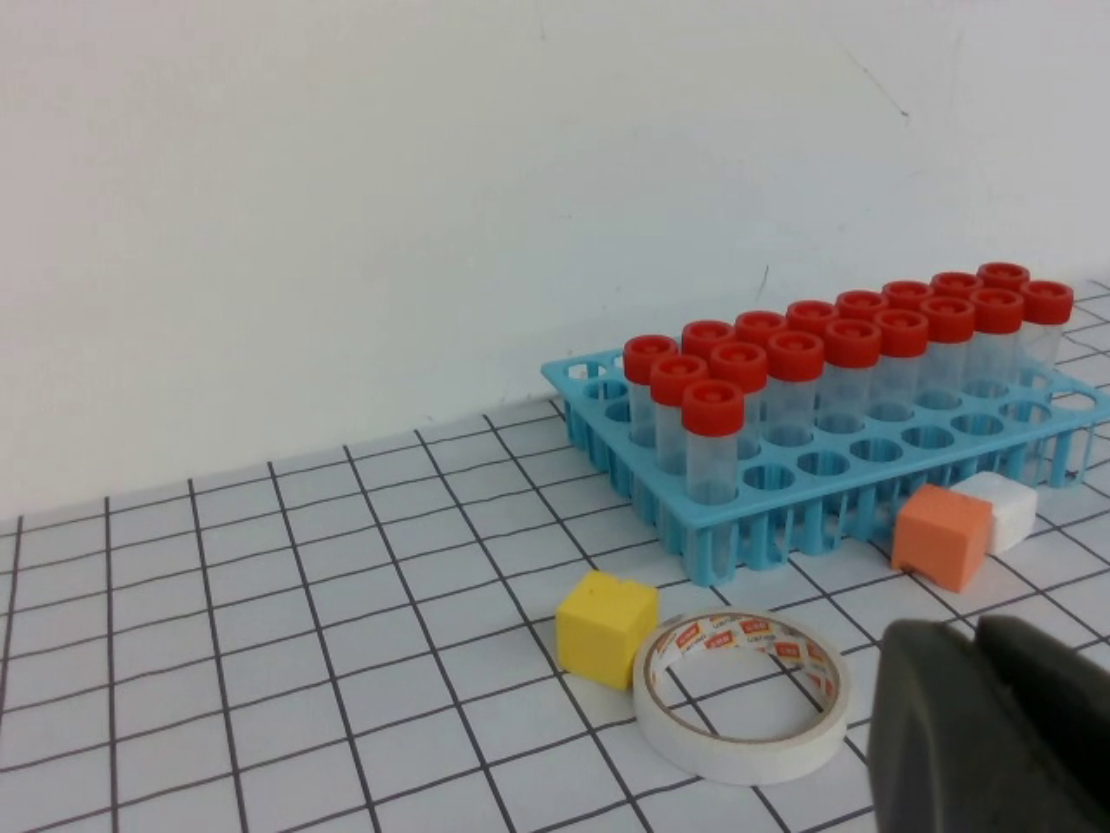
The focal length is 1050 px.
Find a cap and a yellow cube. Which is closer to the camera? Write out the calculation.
Cap: pixel (711, 400), depth ≈ 50.6 cm
Yellow cube: pixel (602, 623), depth ≈ 45.9 cm
Compare the depths: 45.9 < 50.6
Closer: yellow cube
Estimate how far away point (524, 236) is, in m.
0.68
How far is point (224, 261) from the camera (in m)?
0.61
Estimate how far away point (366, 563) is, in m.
0.56
